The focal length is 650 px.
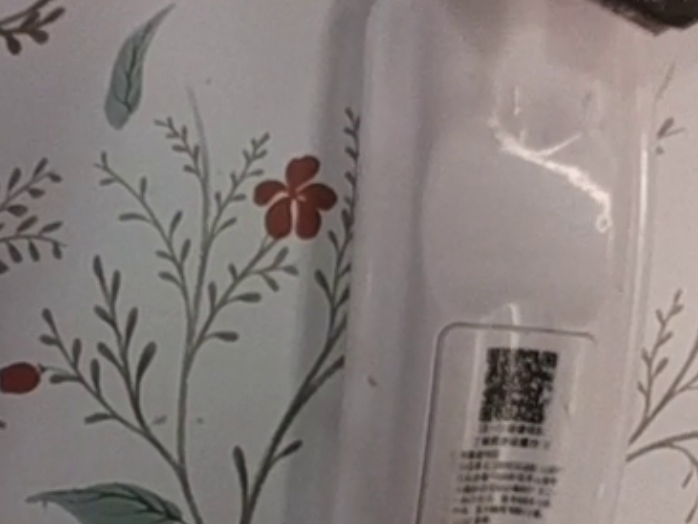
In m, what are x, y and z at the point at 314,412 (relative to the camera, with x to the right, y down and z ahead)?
(-0.006, 0.026, 0.113)

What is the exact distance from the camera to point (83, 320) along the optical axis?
0.11m

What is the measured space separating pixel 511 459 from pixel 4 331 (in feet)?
0.31

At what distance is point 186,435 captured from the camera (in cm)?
11.2

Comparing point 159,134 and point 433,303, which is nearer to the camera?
point 433,303

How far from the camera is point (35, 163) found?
11.2 cm

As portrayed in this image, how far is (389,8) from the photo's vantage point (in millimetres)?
98

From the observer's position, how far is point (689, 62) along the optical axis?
115 mm

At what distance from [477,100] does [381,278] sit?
3.0 cm

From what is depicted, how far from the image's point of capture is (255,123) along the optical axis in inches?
4.45

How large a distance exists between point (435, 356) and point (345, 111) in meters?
0.05

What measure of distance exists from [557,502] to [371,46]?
0.247 feet

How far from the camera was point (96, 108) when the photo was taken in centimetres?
11.2

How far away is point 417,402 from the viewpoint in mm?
91

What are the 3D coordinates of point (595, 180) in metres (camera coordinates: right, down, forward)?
(0.037, -0.013, 0.094)

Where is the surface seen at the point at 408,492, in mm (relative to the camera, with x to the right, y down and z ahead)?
(9, 33, 90)

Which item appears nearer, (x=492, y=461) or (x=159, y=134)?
(x=492, y=461)

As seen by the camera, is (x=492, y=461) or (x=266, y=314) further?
(x=266, y=314)

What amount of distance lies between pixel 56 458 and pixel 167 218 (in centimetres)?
5.1

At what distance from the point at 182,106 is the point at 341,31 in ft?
0.10

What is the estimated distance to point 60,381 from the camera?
4.40 inches
